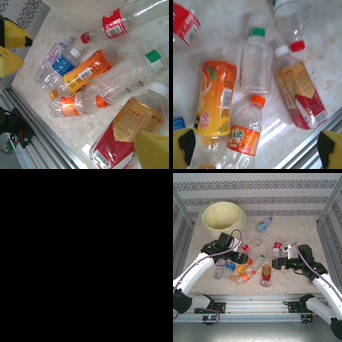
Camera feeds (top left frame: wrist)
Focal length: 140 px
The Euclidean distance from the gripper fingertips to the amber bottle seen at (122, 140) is 17.1 centimetres.
